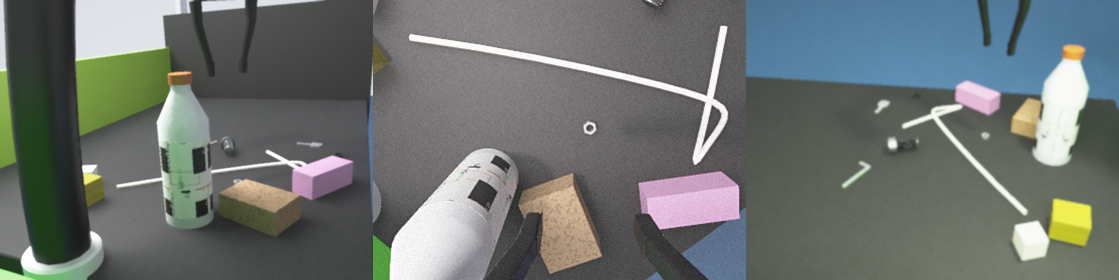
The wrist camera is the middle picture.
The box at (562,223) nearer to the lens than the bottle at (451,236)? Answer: No
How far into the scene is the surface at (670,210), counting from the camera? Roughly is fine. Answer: About 32 cm from the camera.
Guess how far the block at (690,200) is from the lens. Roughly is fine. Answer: It's 32 cm away.
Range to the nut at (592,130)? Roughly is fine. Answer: Around 33 cm.
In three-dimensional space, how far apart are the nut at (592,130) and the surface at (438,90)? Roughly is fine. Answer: It's about 17 cm.
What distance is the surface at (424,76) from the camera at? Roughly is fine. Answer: 33 cm.
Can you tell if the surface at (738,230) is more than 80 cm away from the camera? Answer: Yes
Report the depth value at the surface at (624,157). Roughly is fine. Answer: Maybe 35 cm.
